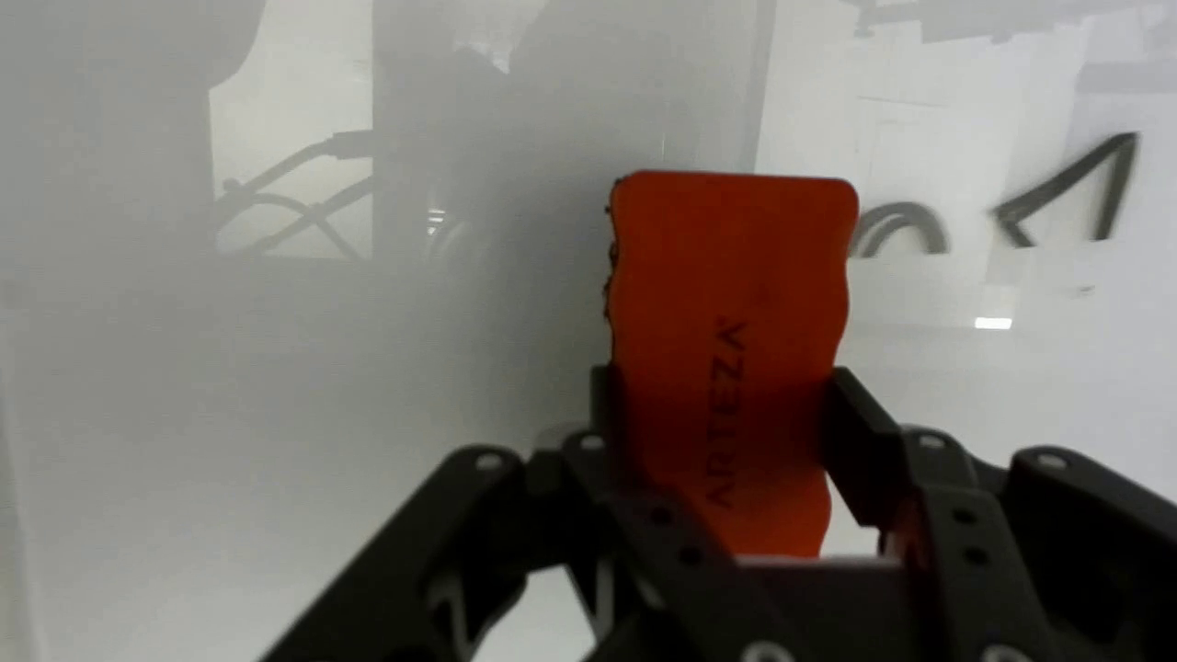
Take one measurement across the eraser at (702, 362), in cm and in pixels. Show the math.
True span ≈ 5.0 cm
Endpoints: (611, 358), (831, 369)
Span in the image = √((831 − 611)² + (369 − 358)²) = 220 px
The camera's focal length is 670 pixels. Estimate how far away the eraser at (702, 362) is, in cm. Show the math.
Distance from the camera = focal length × true span / span in the image = 670 × 5.0 / 220 = 15.2 cm
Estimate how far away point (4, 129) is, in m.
0.167
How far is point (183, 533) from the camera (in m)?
0.205
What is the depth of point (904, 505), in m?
0.107
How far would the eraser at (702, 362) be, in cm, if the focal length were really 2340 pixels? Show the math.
Distance from the camera = focal length × true span / span in the image = 2340 × 5.0 / 220 = 53.2 cm
